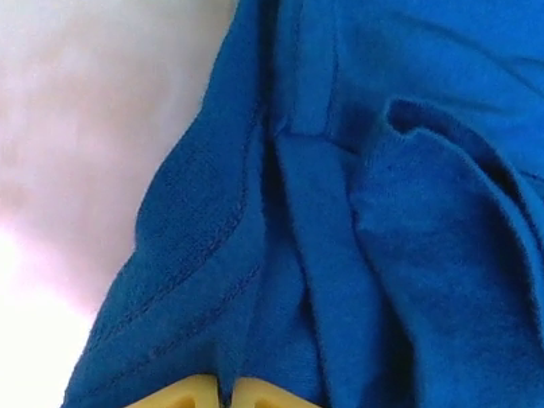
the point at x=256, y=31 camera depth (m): 0.13
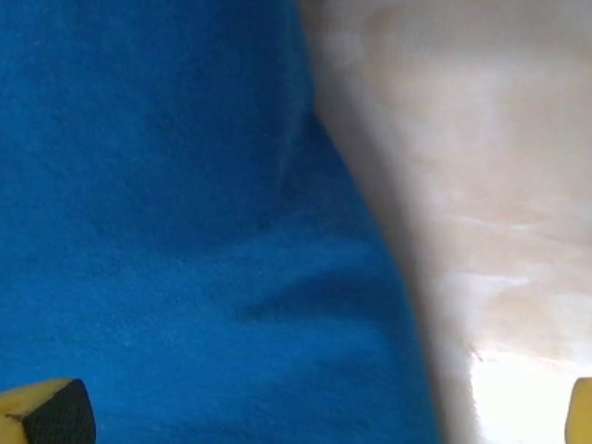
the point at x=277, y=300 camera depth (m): 0.15
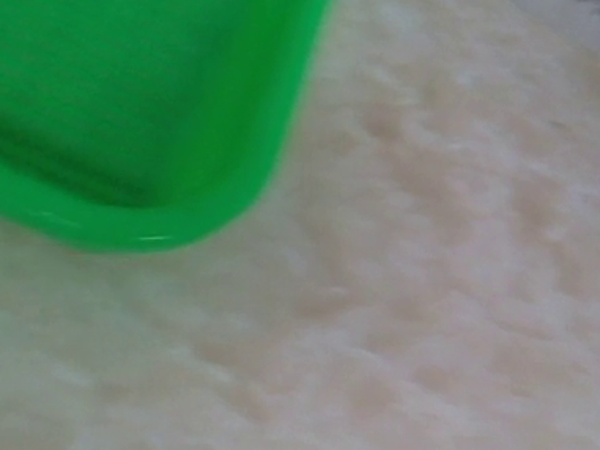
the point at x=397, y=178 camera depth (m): 0.41
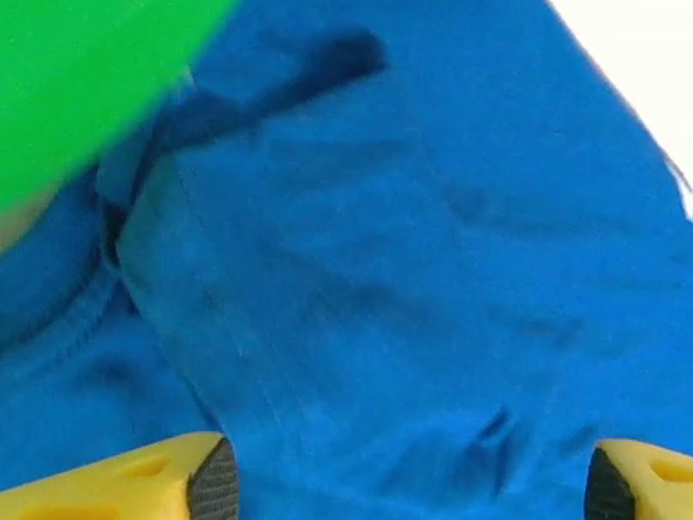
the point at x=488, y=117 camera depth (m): 0.20
